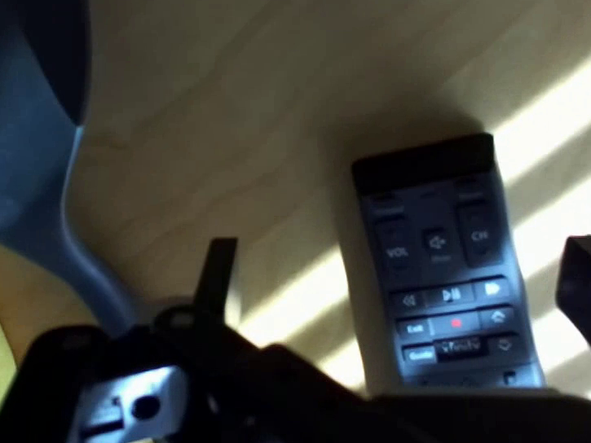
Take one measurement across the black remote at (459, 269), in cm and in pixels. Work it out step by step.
Real size ≈ 4.1 cm
Endpoints: (379, 287), (515, 258)
Apparent size = √((515 − 379)² + (287 − 258)²) = 139 px
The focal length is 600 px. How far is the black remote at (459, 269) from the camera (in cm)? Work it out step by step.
Depth = focal length × real size ÷ apparent size = 600 × 4.1 ÷ 139 = 17.7 cm
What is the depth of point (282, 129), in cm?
20.0
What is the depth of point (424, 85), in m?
0.19
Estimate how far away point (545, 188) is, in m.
0.19
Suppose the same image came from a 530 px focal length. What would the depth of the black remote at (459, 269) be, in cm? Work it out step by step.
Depth = focal length × real size ÷ apparent size = 530 × 4.1 ÷ 139 = 15.6 cm
